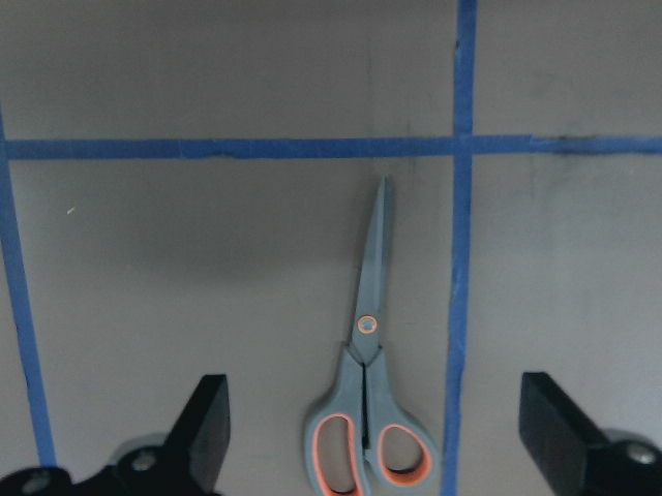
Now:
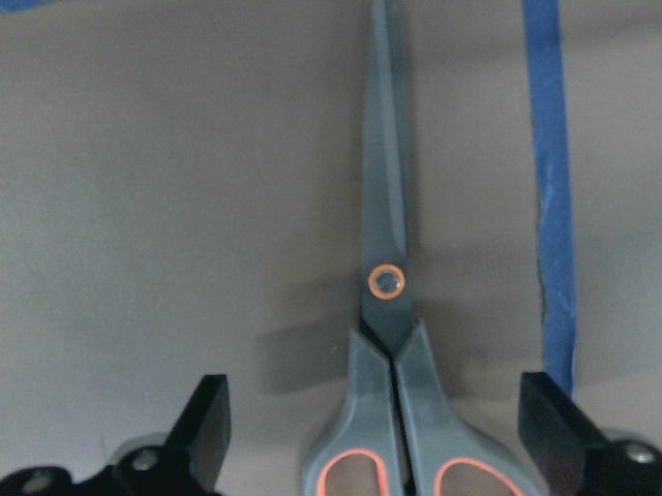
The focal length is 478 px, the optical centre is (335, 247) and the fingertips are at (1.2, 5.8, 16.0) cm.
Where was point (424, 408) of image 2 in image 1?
[379, 395]
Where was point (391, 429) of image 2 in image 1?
[359, 404]
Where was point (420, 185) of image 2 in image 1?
[391, 275]
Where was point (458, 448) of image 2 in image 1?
[394, 419]
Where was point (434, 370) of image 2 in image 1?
[386, 376]
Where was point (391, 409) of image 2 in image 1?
[361, 393]
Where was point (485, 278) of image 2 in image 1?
[420, 328]
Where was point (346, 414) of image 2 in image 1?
[336, 393]
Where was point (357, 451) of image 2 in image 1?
[339, 414]
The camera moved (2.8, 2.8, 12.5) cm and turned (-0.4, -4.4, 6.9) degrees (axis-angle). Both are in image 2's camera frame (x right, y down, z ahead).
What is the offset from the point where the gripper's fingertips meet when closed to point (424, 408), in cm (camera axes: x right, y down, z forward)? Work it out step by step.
In image 1: (379, 395)
Lens distortion: small
Corrected for the turn = (379, 395) rotated by (0.4, 4.4, -6.9) degrees = (434, 384)
Disparity in y = 384 - 408 = -24 px
Pixels from centre = 384 - 247 = 137 px
Depth = (focal length * move down - pixels from centre * move ahead) / disparity = (478 * 2.8 - 137 * 12.5) / (-24) = (1338.4 - 1712.5) / (-24) = -374.1 / (-24) = 15.6 cm
Right of the camera = (x - centre x) * depth / focal length = (424 - 335) * 15.6 / 478 = 2.9 cm
Down from the camera = (y - centre y) * depth / focal length = (408 - 247) * 15.6 / 478 = 5.3 cm
Offset = (right, down, depth) - fingertips = (2.9, 5.3, 15.6) - (1.2, 5.8, 16.0) = (1.7, -0.5, -0.4) cm
Would the fingertips close on that exact spot? yes
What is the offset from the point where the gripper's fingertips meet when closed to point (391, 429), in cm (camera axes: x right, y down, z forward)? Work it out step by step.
In image 1: (359, 404)
Lens distortion: small
Corrected for the turn = (359, 404) rotated by (0.4, 4.4, -6.9) degrees = (415, 395)
Disparity in y = 395 - 429 = -34 px
Pixels from centre = 395 - 247 = 148 px
Depth = (focal length * move down - pixels from centre * move ahead) / disparity = (478 * 2.8 - 148 * 12.5) / (-34) = (1338.4 - 1850) / (-34) = -511.6 / (-34) = 15.0 cm
Right of the camera = (x - centre x) * depth / focal length = (391 - 335) * 15.0 / 478 = 1.8 cm
Down from the camera = (y - centre y) * depth / focal length = (429 - 247) * 15.0 / 478 = 5.7 cm
Offset = (right, down, depth) - fingertips = (1.8, 5.7, 15.0) - (1.2, 5.8, 16.0) = (0.6, -0.1, -1.0) cm
Would the fingertips close on that exact spot? yes
